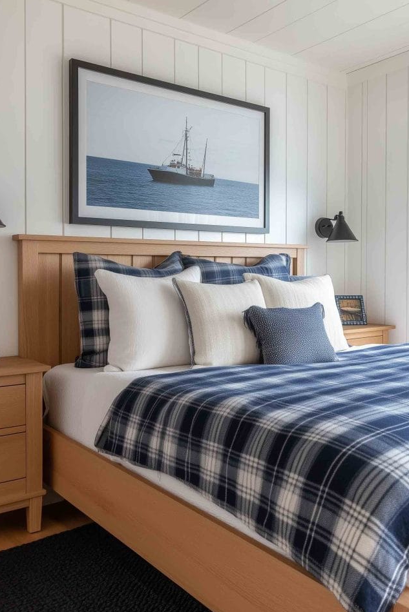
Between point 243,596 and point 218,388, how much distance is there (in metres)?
0.59

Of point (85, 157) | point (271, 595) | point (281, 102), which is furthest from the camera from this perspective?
point (281, 102)

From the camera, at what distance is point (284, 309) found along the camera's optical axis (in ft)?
7.83

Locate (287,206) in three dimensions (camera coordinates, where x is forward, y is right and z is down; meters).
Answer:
(3.60, 0.52, -0.63)

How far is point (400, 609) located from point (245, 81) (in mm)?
2973

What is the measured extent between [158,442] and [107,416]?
11.6 inches

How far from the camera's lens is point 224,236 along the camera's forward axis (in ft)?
10.7

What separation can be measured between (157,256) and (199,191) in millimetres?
479

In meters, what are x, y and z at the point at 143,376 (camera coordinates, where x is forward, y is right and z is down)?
(2.06, -0.22, 0.26)

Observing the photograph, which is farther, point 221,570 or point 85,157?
point 85,157

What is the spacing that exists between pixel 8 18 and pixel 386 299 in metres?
2.70

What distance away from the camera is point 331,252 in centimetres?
390

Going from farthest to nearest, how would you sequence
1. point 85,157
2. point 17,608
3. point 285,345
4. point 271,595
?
1. point 85,157
2. point 285,345
3. point 17,608
4. point 271,595

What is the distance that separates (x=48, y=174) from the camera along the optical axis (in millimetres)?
2609

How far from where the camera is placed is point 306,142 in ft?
12.1

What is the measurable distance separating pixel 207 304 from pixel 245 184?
1235 mm

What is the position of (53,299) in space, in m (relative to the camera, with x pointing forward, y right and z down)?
(2.59, -0.69, -0.03)

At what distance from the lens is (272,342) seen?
227cm

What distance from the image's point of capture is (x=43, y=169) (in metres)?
2.59

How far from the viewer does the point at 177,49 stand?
9.97ft

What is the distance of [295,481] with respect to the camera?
4.30 ft

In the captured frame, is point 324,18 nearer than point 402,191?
Yes
